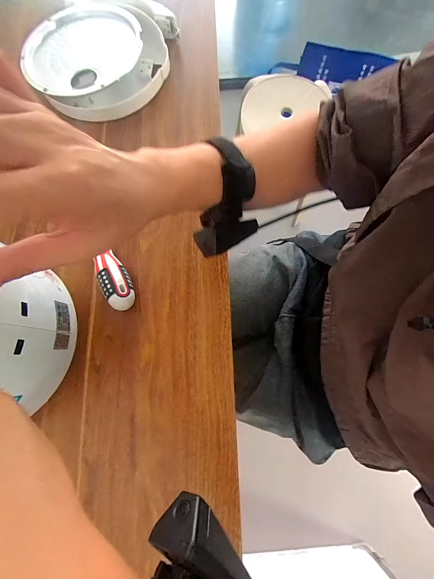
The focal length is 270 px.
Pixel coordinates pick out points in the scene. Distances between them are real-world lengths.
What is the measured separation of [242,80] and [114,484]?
1676mm

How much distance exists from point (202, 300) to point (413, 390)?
0.223 m

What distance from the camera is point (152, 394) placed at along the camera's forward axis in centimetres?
31.7

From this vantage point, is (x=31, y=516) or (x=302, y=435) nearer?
(x=31, y=516)

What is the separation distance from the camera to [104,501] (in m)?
0.290

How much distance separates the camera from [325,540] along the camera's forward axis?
0.884 meters

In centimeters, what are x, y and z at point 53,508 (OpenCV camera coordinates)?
(-6.0, 8.1, 10.0)

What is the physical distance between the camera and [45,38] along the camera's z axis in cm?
40.7

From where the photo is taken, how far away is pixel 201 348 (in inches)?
12.88

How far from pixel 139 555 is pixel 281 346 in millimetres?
281

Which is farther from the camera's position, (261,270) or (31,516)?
(261,270)

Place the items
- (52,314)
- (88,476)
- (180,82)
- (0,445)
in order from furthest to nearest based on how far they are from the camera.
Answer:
(180,82) > (88,476) > (52,314) > (0,445)

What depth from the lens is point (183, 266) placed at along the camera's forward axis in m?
0.351

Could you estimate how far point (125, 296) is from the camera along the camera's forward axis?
12.24 inches

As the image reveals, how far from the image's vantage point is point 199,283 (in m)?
0.345

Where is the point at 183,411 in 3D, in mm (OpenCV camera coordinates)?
(-38, 140, 311)

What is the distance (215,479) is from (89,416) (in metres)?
0.158

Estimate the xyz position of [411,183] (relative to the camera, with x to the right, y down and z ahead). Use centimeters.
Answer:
(14.2, -7.7, 19.8)

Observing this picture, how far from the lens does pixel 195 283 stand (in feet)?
1.132

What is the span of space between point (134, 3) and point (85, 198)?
0.508 meters

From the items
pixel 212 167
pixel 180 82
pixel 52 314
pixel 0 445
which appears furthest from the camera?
pixel 180 82

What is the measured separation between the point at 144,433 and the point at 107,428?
4.4 centimetres

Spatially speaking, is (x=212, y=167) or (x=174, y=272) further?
(x=174, y=272)
